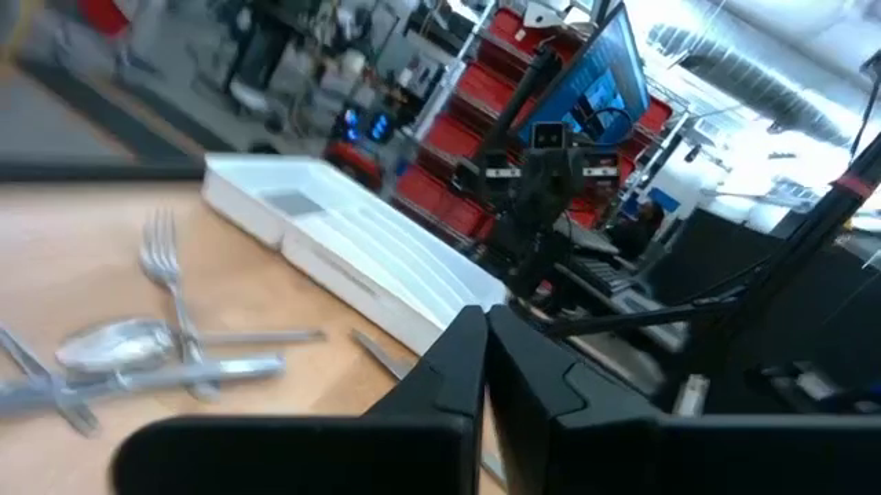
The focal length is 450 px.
Prompt: Identify whether the end effector should move up or down in the wrist image to point at the spoon.
Response: down

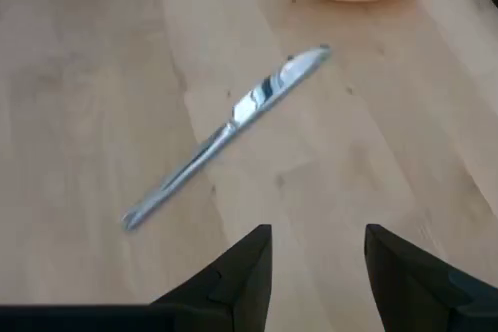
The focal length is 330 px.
Prompt: Identify whether the end effector should move up or down in the wrist image to point at the silver knife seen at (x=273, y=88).
Response: up

